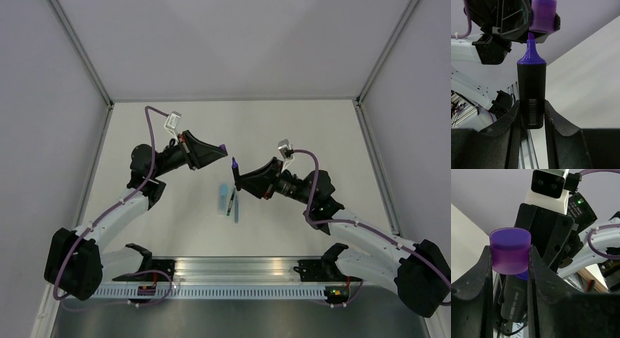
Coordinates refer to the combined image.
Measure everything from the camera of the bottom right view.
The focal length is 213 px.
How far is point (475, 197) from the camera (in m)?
0.817
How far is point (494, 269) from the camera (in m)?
0.136
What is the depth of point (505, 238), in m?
0.130
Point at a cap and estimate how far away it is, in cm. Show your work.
Pixel: (510, 250)
Edge pixels: (510, 227), (510, 274)
Apparent size = 274 - 227 = 47 px
Real size ≈ 3.0 cm
Depth = focal length * real size / apparent size = 213 * 3.0 / 47 = 13.6 cm
